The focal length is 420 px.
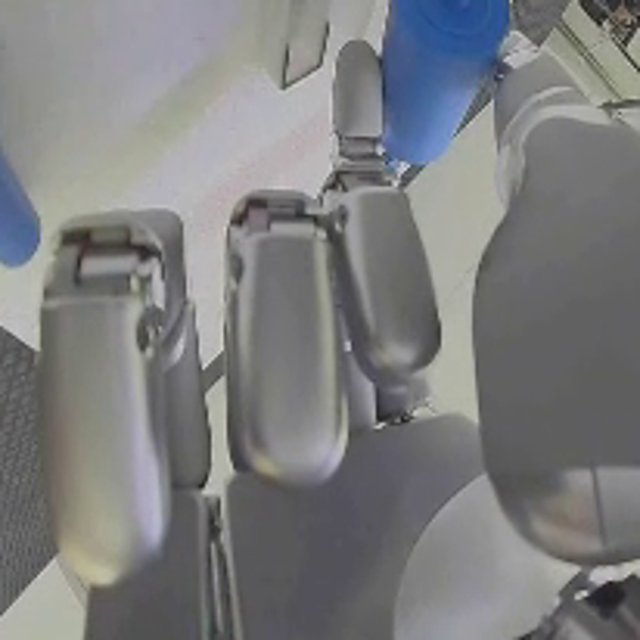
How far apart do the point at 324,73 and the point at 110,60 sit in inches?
3.97

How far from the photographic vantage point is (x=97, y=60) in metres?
0.09

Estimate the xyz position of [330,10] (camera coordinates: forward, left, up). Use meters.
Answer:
(0.120, 0.000, 0.079)

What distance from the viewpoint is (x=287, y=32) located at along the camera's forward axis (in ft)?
0.38

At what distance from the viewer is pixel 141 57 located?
10.0 cm

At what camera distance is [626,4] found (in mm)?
1222

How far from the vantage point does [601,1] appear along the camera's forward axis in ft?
4.18

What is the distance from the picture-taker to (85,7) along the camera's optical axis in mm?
78

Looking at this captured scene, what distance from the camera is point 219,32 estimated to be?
11.3 cm

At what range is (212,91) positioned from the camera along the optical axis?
131 mm

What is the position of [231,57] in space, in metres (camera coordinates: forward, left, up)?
(0.125, 0.032, 0.065)
